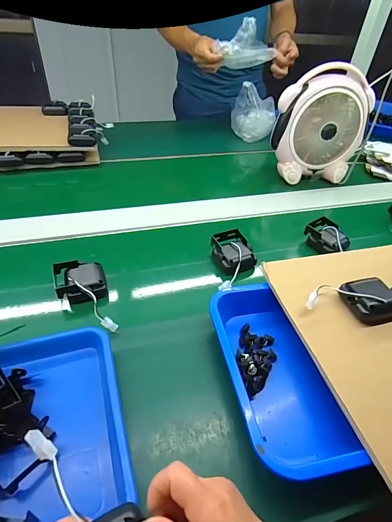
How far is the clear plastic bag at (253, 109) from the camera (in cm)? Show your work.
Endpoints: (249, 81), (249, 143)
True span: about 20.3 cm
Apparent span = 143 - 81 = 62 px
Focal length: about 320 px
Distance from the camera = focal length * true span / apparent span = 320 * 20.3 / 62 = 104.8 cm
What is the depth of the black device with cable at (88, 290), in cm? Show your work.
Endpoints: (92, 262), (111, 332)
True span: about 11.8 cm
Apparent span = sqrt((111 - 92)^2 + (332 - 262)^2) = 73 px
Distance from the camera = focal length * true span / apparent span = 320 * 11.8 / 73 = 51.7 cm
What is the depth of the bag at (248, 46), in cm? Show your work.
Endpoints: (220, 66), (260, 41)
True span: about 13.5 cm
Apparent span = sqrt((260 - 220)^2 + (66 - 41)^2) = 47 px
Distance from the camera = focal length * true span / apparent span = 320 * 13.5 / 47 = 91.9 cm
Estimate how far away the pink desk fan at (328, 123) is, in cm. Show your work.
Endpoints: (332, 62), (332, 184)
True span: about 31.2 cm
Apparent span = 184 - 62 = 122 px
Distance from the camera = focal length * true span / apparent span = 320 * 31.2 / 122 = 81.8 cm
